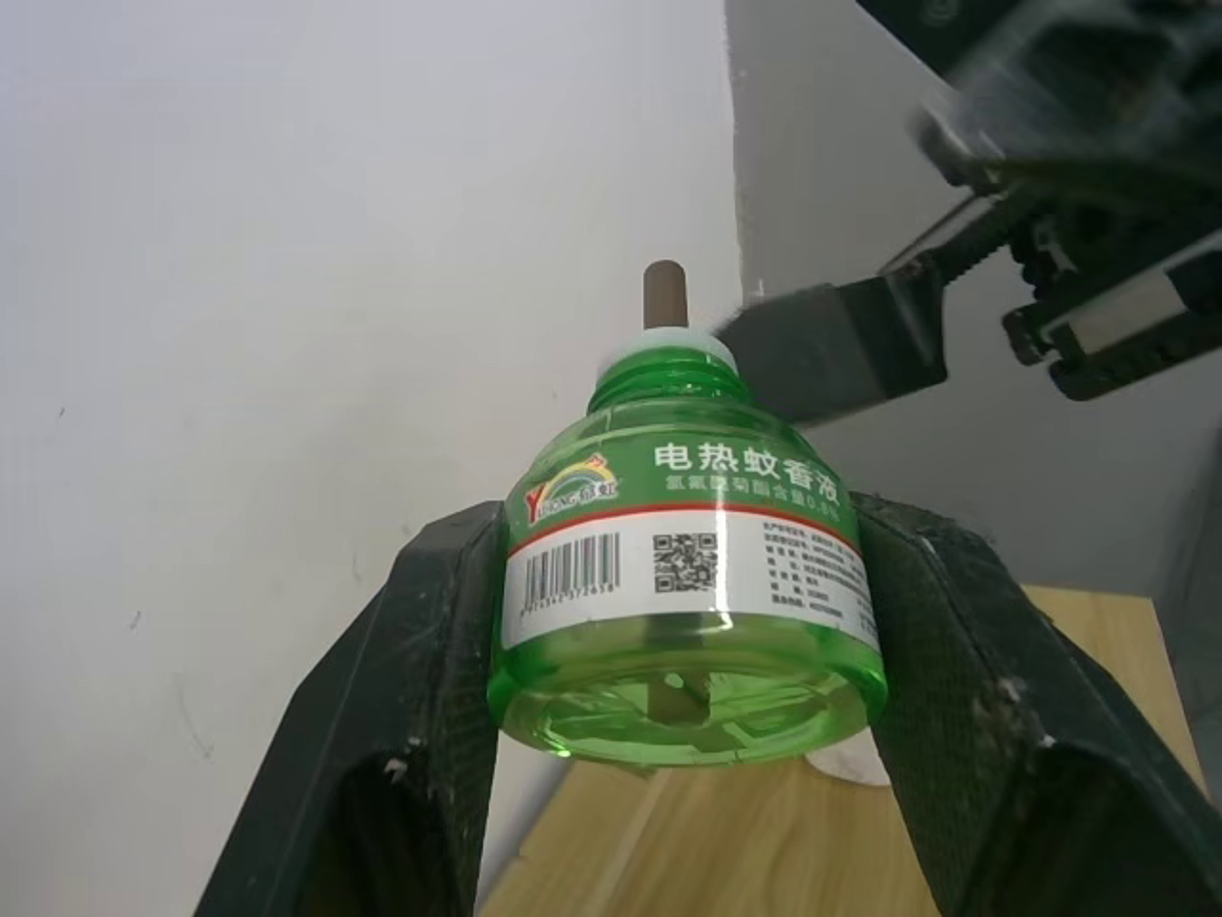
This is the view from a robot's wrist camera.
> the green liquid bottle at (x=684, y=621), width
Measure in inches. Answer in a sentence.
The green liquid bottle at (x=684, y=621) is roughly 1.5 inches across.
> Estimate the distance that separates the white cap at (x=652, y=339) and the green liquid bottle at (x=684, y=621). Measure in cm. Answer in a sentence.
Measured point to point, the white cap at (x=652, y=339) and the green liquid bottle at (x=684, y=621) are 4.8 centimetres apart.
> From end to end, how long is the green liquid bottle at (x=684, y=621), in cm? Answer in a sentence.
A ruler laid along the green liquid bottle at (x=684, y=621) would read about 5.6 centimetres.
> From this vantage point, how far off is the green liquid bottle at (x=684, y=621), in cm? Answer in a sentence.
In camera coordinates, the green liquid bottle at (x=684, y=621) has a depth of 6.6 centimetres.
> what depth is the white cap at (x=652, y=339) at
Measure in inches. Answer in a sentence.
From the lens, the white cap at (x=652, y=339) is about 4.1 inches away.
